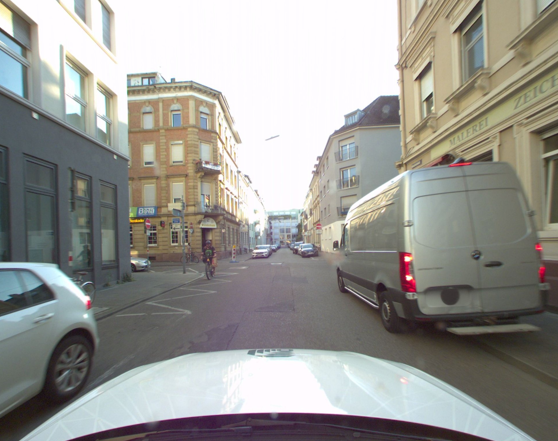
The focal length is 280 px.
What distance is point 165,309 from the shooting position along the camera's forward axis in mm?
6542

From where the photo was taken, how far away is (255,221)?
63.0 meters

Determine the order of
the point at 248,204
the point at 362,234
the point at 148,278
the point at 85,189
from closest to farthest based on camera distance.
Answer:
the point at 362,234 < the point at 85,189 < the point at 148,278 < the point at 248,204

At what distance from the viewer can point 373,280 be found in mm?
5428

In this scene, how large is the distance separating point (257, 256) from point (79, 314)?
27883 mm

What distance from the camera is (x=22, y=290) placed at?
2454 millimetres

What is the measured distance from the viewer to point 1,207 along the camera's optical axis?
641cm

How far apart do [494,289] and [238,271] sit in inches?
491

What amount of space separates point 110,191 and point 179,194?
15855 mm

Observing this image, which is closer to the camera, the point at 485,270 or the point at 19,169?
the point at 485,270

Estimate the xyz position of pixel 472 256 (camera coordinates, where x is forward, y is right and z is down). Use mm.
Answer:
(4050, 2730, 519)

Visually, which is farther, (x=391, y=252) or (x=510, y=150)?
(x=510, y=150)

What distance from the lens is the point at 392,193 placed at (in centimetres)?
462

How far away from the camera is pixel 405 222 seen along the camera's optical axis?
164 inches

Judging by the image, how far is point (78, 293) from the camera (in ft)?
10.0

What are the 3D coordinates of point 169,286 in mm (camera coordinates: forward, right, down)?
(10388, -4192, 2492)

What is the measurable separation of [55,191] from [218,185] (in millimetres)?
20559

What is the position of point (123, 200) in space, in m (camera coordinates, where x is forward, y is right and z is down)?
(11.34, -6.43, -0.78)

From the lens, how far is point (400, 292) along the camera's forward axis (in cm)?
424

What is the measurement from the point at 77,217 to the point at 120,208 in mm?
1888

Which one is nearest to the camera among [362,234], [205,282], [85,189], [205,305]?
[362,234]

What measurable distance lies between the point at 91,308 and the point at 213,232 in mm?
24747

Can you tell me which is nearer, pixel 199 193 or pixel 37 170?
pixel 37 170
